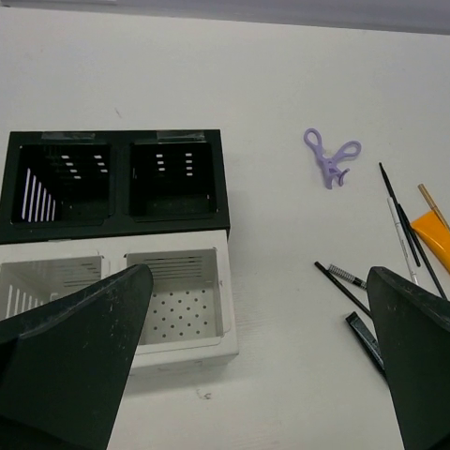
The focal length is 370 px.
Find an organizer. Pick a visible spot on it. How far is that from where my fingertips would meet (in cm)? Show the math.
Where the fingertips would meet: at (259, 272), depth: about 14.9 cm
Organizer: at (75, 185), depth: about 39.1 cm
Forward = object depth - fingertip depth = 39.1 - 14.9 = 24.2 cm
Right of the fingertips: about -20.7 cm
Down from the fingertips: about -6.6 cm
Distance = sqrt(forward^2 + right^2 + down^2) = sqrt(24.2^2 + (-20.7)^2 + (-6.6)^2) = 32.5 cm
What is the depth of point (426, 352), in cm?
9.4
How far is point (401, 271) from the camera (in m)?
0.48
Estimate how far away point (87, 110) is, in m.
0.49
